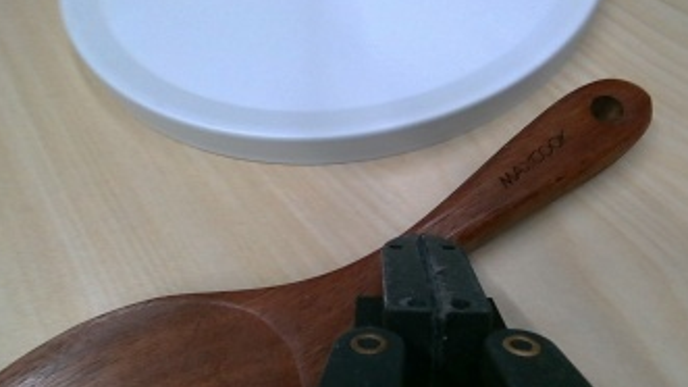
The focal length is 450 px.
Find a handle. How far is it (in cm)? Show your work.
Position in the image: (580, 136)
Edge pixels: (514, 140), (552, 198)
Span in pixels = √((552 − 514)² + (198 − 140)²) = 69 px
Physical span ≈ 2.0 cm
Distance from the camera = focal length × physical span / span in pixels = 450 × 2.0 / 69 = 13.0 cm
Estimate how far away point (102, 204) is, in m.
0.140
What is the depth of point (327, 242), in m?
0.129
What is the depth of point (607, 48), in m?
0.155
